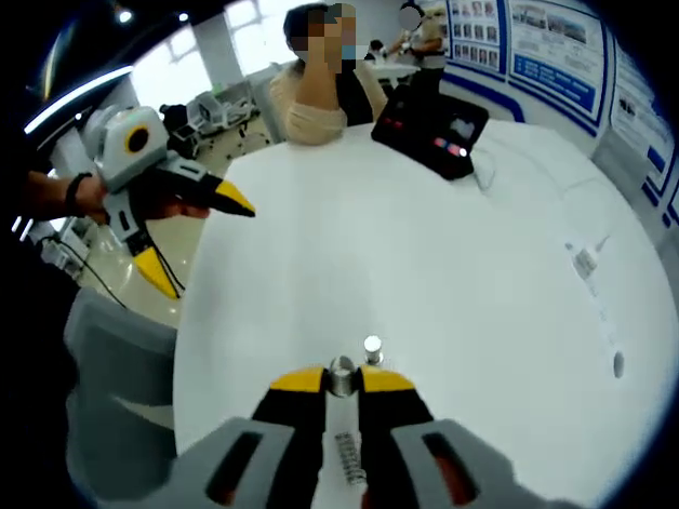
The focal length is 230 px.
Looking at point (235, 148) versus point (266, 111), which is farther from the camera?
point (235, 148)

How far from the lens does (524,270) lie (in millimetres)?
214

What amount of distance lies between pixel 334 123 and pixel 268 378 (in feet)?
1.659

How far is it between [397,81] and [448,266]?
6.170 ft

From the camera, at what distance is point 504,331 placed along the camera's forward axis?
0.180 meters

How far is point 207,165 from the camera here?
2.485m

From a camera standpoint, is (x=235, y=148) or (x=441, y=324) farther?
(x=235, y=148)

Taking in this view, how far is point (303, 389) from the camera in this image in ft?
0.255

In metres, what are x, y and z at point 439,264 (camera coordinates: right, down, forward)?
(0.115, 0.011, 0.243)

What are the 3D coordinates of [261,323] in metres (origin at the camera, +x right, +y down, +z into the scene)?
(-0.087, 0.076, 0.234)

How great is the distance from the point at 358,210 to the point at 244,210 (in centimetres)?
16.6

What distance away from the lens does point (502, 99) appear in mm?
1595

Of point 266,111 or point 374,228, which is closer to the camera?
point 374,228

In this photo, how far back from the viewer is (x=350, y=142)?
46.0 centimetres

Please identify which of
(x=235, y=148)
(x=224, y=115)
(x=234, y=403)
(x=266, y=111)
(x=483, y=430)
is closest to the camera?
(x=483, y=430)

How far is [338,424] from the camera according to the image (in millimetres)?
161

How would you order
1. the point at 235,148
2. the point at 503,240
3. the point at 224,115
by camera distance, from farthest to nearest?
1. the point at 235,148
2. the point at 224,115
3. the point at 503,240

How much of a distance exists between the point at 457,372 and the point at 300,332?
0.162 metres

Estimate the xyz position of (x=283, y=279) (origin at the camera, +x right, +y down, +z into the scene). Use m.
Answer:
(-0.067, 0.030, 0.265)

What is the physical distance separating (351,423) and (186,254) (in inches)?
75.55

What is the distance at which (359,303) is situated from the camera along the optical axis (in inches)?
9.14

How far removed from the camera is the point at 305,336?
21.8 centimetres

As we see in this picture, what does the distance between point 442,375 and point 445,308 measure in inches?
2.74
